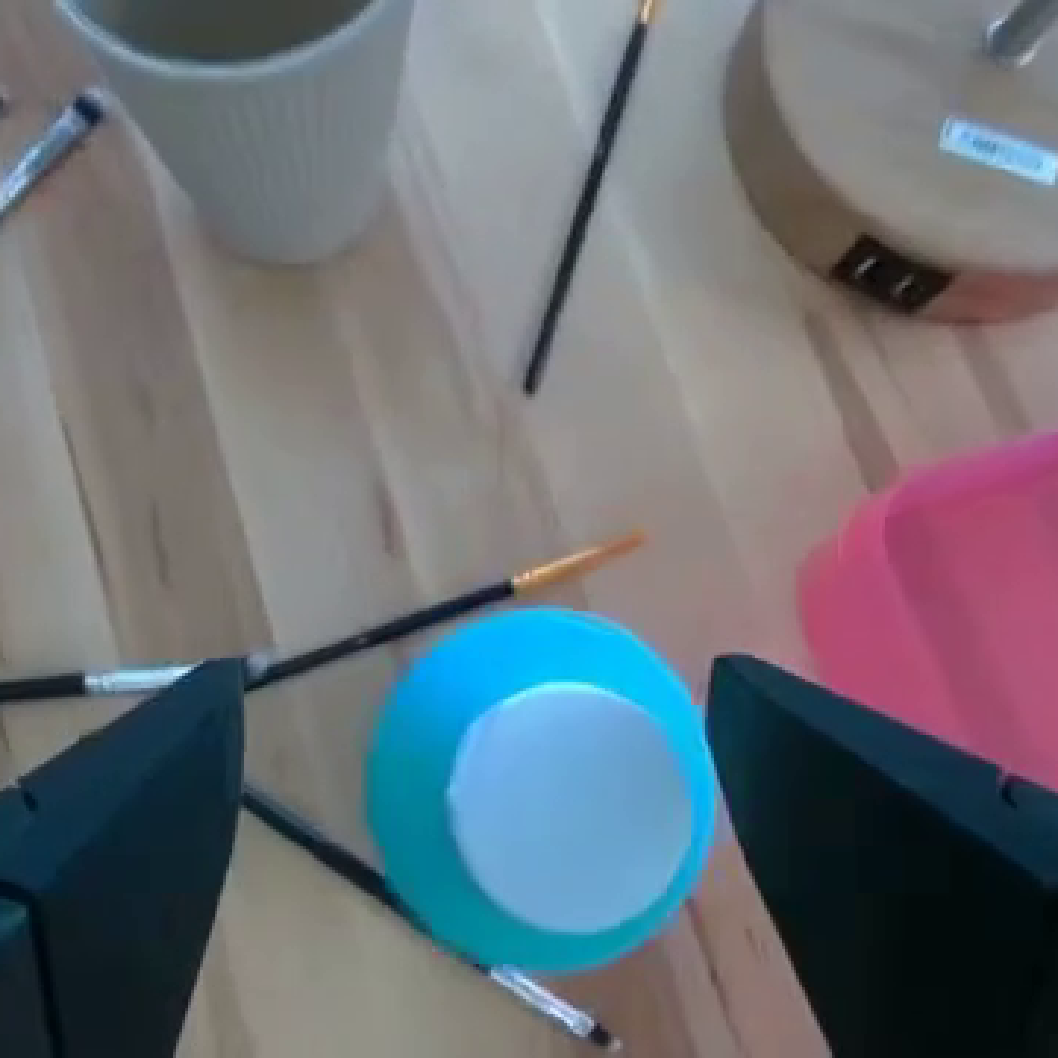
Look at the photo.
How wide is the white cap, for grasping purposes? In mm, please. Answer in a sentence.
The breadth of the white cap is about 26 millimeters.
So how far away from us is the white cap in this picture? In mm, please. Answer in a sentence.
From the lens, the white cap is about 106 millimeters away.
